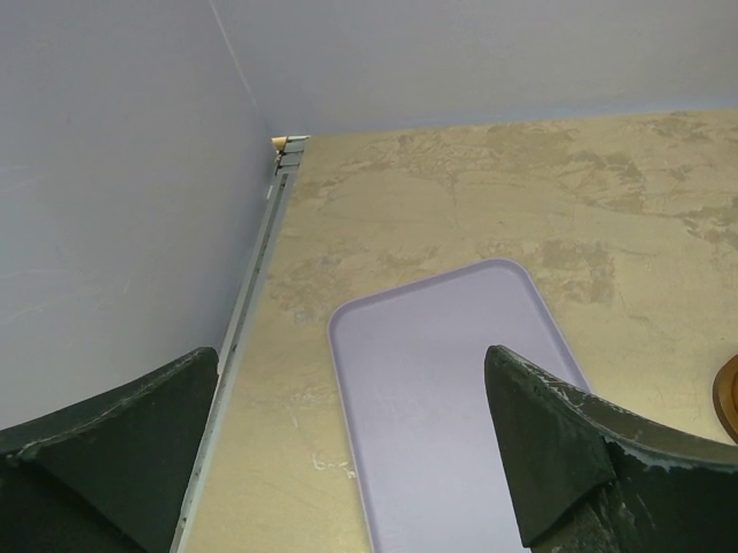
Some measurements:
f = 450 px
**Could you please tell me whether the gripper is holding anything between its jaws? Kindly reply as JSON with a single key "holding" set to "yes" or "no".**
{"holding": "no"}

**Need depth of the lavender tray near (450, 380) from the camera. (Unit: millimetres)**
432 mm

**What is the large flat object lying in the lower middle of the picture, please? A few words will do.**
A pale lavender tray

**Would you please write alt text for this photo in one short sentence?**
Two dark gripper jaws reach over a pale lavender tray on a worn tan surface beside grey walls.

